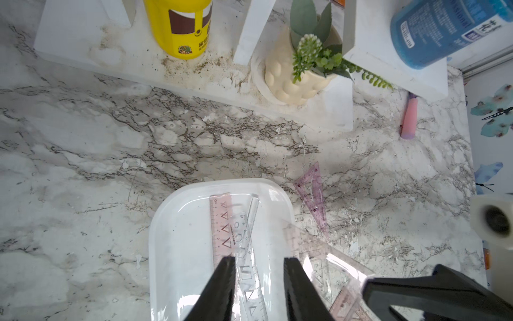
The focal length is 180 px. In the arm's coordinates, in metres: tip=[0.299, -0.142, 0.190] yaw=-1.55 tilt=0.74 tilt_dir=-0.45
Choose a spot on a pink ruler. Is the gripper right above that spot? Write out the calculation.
Pink ruler: pixel (314, 201)
Spot straight below the gripper: (212, 224)
Gap right in the image ≈ 0.178 m
Gap up in the image ≈ 0.028 m
Image right, in the arm's axes = (cos(yaw), sin(yaw)) = (cos(-1.55), sin(-1.55)) = (0.021, -1.000)
Image up, in the arm's axes = (-sin(yaw), cos(yaw)) = (1.000, 0.021)
Move = gap right · image right + gap up · image up = 0.178 · (0.021, -1.000) + 0.028 · (1.000, 0.021) = (0.032, -0.177) m
Goal = tip + move = (0.299, -0.142) + (0.032, -0.177) = (0.331, -0.319) m
Distance to move = √(0.032² + (-0.177)²) = 0.180 m
Lined up (within 0.02 m)? 0.180 ≥ 0.02, so no
